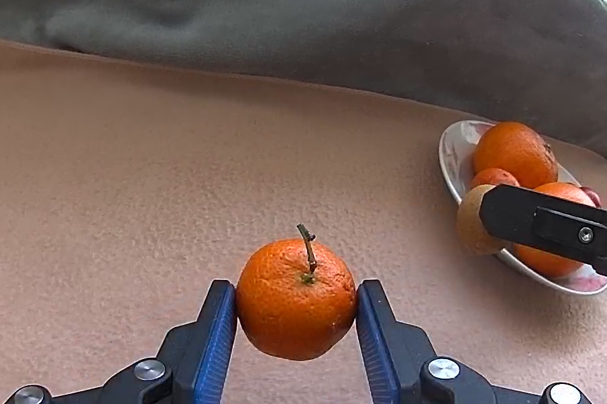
Input: Farther one, the peach cloth or the stemmed mandarin?
Output: The peach cloth
Input: Can I get the width of the stemmed mandarin?
Output: 3.5 centimeters
